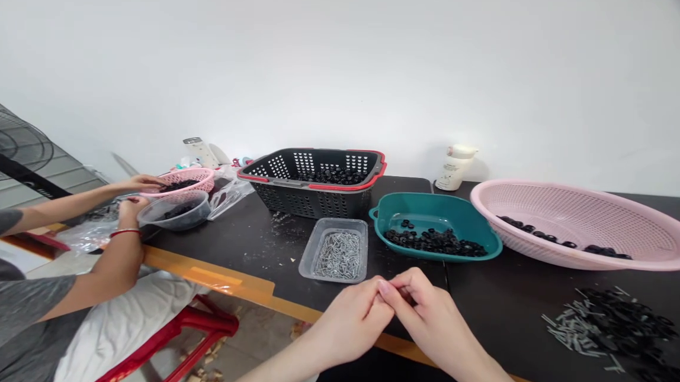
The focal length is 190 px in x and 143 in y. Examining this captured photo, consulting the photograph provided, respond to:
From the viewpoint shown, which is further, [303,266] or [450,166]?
[450,166]

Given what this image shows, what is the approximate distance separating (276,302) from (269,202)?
12.09 inches

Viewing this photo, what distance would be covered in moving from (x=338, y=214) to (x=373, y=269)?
17.1 cm

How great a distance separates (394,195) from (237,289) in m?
0.428

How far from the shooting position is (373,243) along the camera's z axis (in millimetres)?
441

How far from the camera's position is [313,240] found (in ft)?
1.299

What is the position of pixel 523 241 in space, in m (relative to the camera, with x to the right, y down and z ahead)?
(0.331, 0.122, 0.364)

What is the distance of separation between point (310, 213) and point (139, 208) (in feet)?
1.632

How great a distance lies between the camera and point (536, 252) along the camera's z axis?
36.4 centimetres

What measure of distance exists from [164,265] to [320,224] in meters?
0.387

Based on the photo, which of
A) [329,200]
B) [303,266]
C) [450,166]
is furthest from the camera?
[450,166]

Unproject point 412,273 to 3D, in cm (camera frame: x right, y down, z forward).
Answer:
(8.0, 12.1, 21.8)

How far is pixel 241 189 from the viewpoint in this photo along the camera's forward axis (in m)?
0.643

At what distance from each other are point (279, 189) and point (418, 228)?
0.365 metres

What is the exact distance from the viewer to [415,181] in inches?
27.42

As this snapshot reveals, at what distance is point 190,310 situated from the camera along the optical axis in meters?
0.843

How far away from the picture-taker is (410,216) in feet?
1.643

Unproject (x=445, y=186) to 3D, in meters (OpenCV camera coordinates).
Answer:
(0.331, -0.021, 0.612)

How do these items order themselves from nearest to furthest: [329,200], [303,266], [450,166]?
[303,266] → [329,200] → [450,166]

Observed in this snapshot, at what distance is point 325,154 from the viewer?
0.590m

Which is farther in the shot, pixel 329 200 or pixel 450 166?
pixel 450 166

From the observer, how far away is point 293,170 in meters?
0.672
